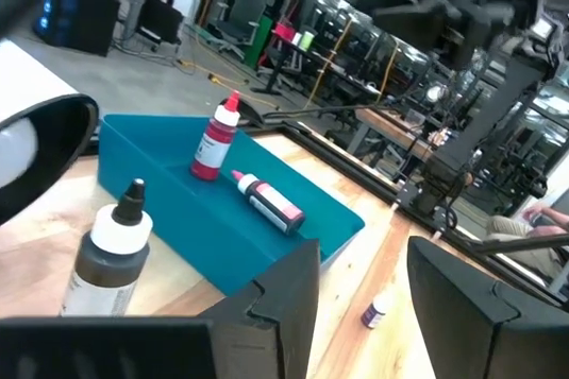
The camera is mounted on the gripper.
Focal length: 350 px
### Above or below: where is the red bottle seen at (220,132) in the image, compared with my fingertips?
above

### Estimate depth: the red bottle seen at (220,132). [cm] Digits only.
42.3

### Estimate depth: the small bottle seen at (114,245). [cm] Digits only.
17.9

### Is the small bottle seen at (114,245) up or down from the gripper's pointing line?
down

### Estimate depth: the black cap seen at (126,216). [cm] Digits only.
17.9

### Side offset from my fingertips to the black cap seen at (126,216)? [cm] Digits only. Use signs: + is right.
-12.0

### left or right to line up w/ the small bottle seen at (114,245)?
left

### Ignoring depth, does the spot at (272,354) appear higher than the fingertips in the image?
no

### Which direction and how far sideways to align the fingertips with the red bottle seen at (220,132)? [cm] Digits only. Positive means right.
-15.2

